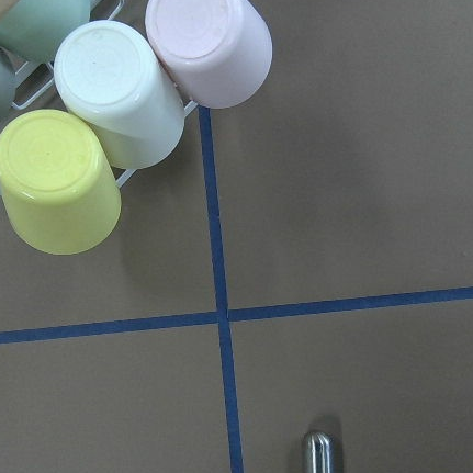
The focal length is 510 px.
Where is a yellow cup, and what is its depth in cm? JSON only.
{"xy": [59, 191], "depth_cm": 28.0}
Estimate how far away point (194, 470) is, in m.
0.415
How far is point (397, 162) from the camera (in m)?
0.434
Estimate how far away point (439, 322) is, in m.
0.423
